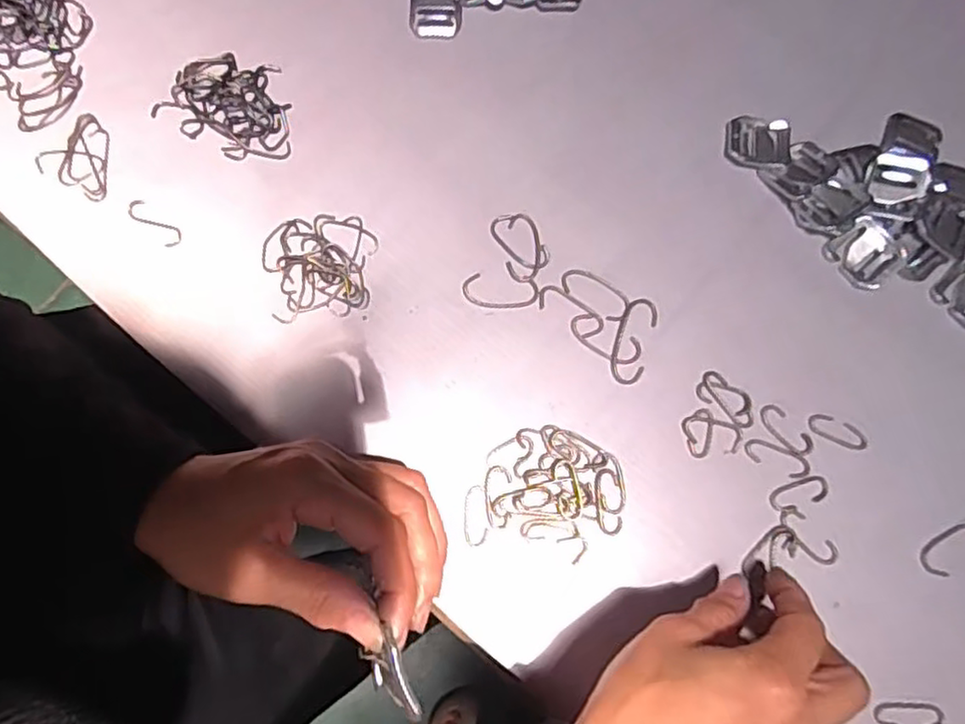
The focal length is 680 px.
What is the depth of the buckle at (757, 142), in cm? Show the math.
Edge pixels: (724, 142), (791, 142)
True span ≈ 3.8 cm
Span in the image = 791 - 724 = 67 px
Depth = focal length · true span / span in the image = 680 · 3.8 / 67 = 38.6 cm
